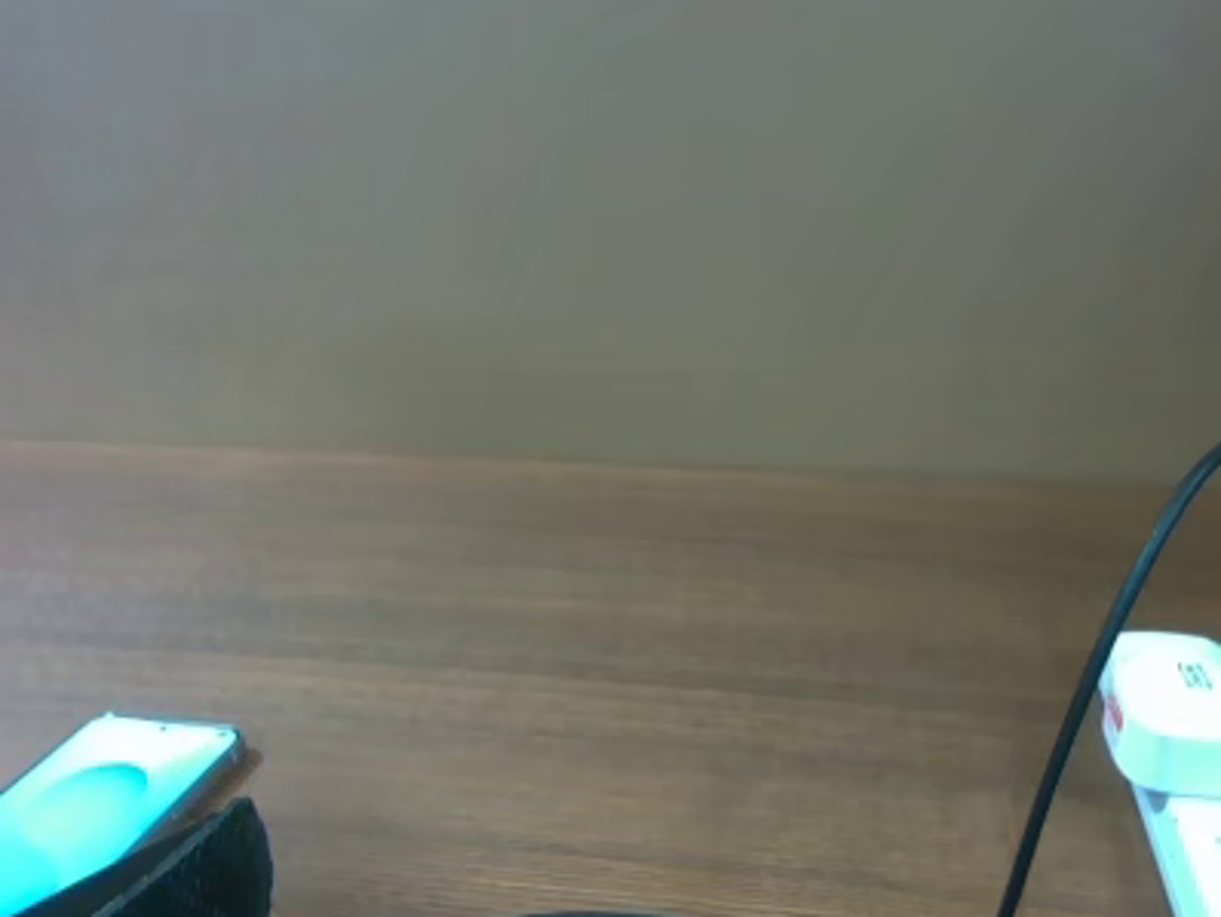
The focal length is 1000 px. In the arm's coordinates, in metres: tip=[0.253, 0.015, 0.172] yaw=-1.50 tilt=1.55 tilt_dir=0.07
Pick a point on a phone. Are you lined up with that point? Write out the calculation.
Phone: pixel (136, 765)
Spot straight below the gripper: below the picture
Error right in the picture ≈ -0.227 m
Error up in the picture ≈ 0.218 m
Picture right, in the arm's axes = (cos(yaw), sin(yaw)) = (cos(-1.50), sin(-1.50)) = (0.071, -0.997)
Picture up, in the arm's axes = (-sin(yaw), cos(yaw)) = (0.997, 0.071)
Move = error right * picture right + error up * picture up = -0.227 * (0.071, -0.997) + 0.218 * (0.997, 0.071) = (0.201, 0.242) m
Target = tip + move = (0.253, 0.015) + (0.201, 0.242) = (0.454, 0.257) m
Length of the move = sqrt(0.201^2 + 0.242^2) = 0.315 m
Lined up (within 0.02 m)? 0.315 >= 0.02, so no
